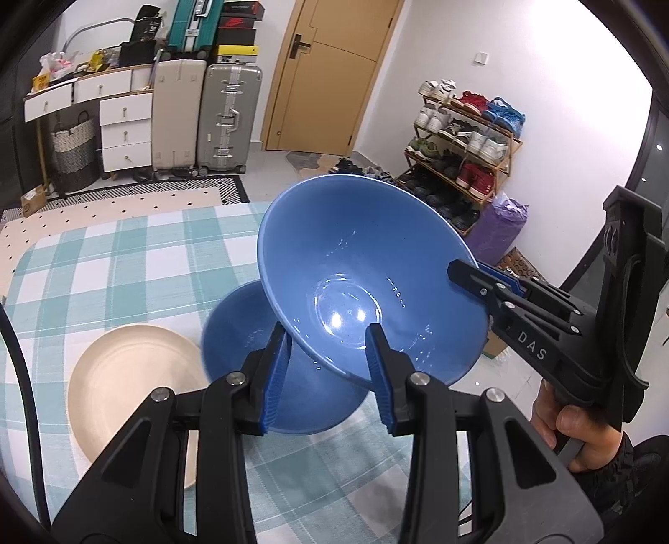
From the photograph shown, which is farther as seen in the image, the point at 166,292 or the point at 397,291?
the point at 166,292

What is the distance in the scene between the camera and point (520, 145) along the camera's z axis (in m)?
1.301

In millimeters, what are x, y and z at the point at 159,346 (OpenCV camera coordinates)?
(-267, 137, 329)

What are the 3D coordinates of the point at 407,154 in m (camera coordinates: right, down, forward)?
(0.655, -0.874, 1.914)

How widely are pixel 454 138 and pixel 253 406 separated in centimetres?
194.0

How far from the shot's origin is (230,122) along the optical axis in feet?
5.221

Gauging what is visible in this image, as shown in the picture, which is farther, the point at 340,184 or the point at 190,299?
the point at 190,299

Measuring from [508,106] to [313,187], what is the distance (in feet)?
6.321

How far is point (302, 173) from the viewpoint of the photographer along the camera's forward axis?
229.7 cm

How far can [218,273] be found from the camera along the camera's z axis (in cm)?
48.5

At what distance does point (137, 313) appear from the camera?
362mm

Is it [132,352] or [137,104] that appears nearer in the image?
[132,352]

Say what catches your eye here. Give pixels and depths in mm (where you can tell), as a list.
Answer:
- cream plate (125, 384): 260 mm
- large blue bowl (368, 275): 227 mm
- smaller blue bowl (250, 334)
- checked tablecloth (104, 268)

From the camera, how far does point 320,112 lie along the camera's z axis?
241.1 centimetres

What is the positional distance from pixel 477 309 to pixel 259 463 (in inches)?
13.49

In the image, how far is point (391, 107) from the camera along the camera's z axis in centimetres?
237.6

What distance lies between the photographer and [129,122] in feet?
3.952

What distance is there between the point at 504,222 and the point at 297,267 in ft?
5.348
